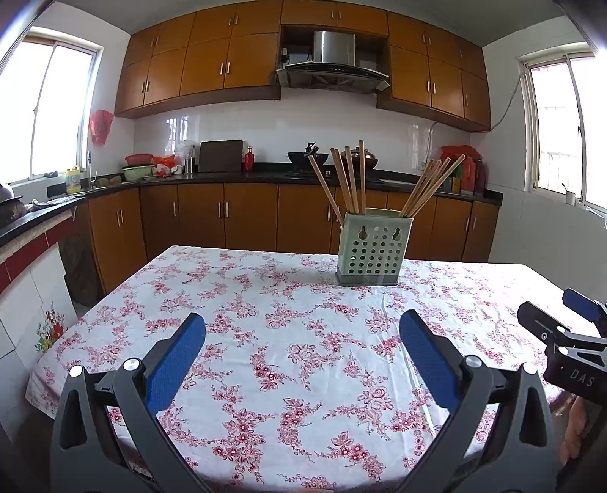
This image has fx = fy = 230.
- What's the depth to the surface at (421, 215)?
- 155 centimeters
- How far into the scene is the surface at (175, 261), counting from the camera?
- 48 centimeters
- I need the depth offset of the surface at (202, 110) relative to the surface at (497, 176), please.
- 30 centimeters
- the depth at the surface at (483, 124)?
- 146 centimeters
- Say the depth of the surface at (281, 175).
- 164 centimeters
